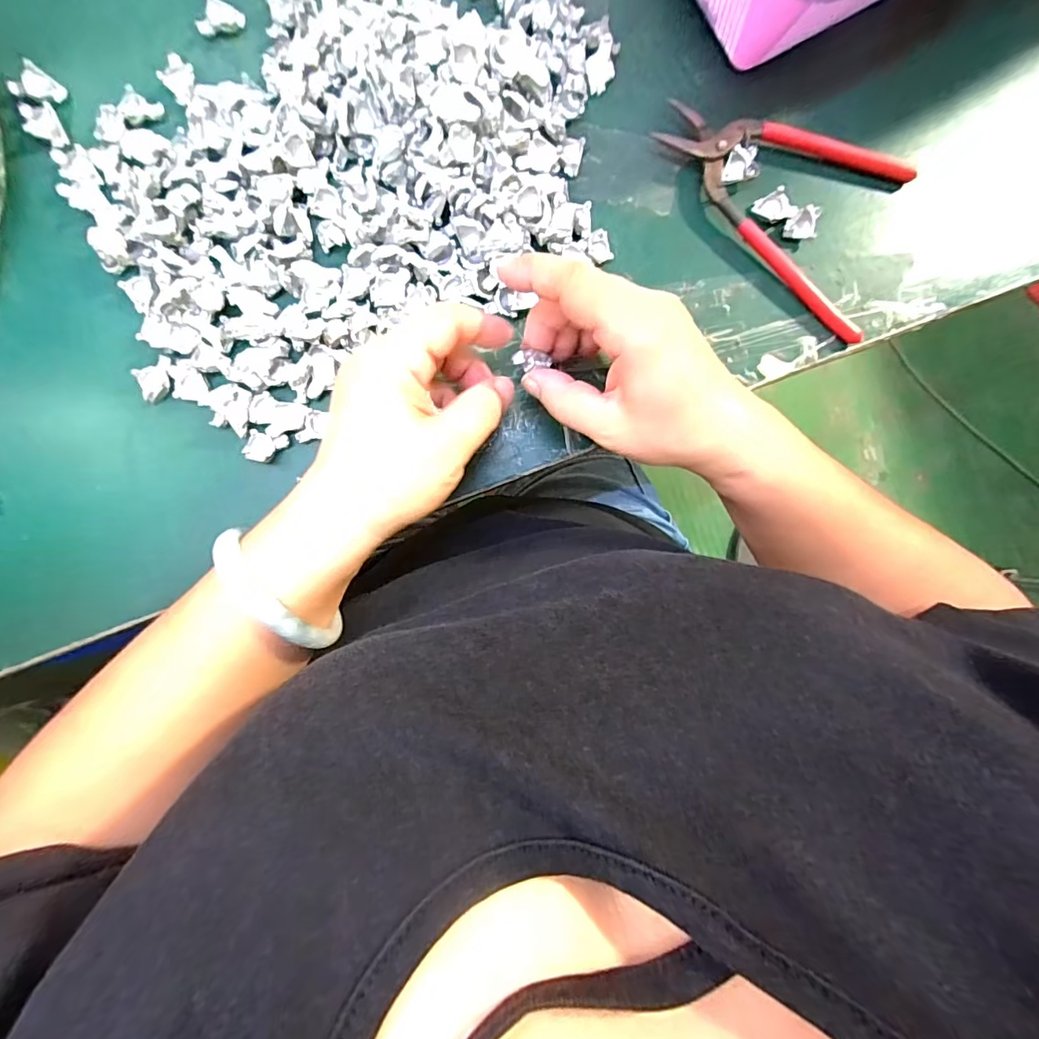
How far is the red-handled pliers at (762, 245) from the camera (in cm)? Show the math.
Opposite edges: (671, 101), (913, 180)
Physical size across the line of sight ≈ 14.8 cm
Size in the image = √((913 − 671)² + (180 − 101)²) = 255 px
Focal length ≈ 480 px
Distance from the camera = focal length × physical size ÷ size in the image = 480 × 14.8 ÷ 255 = 27.9 cm
